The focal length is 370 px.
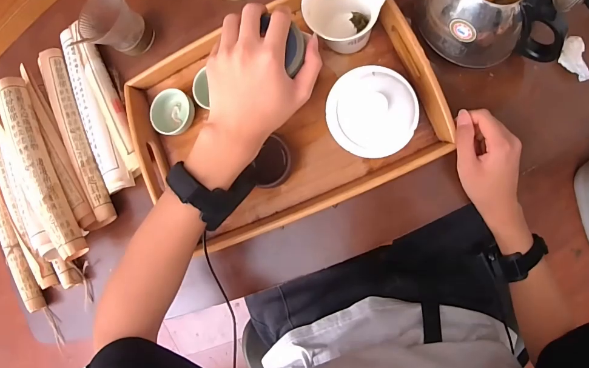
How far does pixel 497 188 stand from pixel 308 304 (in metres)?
0.32

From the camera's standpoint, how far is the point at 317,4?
1.210ft

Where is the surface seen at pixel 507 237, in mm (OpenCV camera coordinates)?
(243, 66, 374)

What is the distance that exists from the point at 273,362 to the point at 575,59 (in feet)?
2.01

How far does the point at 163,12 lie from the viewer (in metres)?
0.49

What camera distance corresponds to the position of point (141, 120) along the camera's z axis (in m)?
0.46

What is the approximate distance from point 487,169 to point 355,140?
0.479 ft

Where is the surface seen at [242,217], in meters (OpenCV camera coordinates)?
(-0.064, 0.042, 0.457)

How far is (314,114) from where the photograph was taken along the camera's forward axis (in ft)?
1.45

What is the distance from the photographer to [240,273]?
481mm

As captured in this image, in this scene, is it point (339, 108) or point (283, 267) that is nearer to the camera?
point (339, 108)

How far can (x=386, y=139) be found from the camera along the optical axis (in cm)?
36.5

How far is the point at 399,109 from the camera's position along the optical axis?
0.36m

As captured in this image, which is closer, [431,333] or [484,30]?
[484,30]

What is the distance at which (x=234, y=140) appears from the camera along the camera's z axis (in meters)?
0.33

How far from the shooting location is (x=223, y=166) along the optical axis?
13.15 inches

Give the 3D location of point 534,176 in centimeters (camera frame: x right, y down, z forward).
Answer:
(66.5, -0.7, 88.1)

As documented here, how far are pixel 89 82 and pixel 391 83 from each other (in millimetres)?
419

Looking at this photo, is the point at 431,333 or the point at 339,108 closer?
the point at 339,108

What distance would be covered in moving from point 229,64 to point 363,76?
5.53 inches

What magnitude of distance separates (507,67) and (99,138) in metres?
0.56
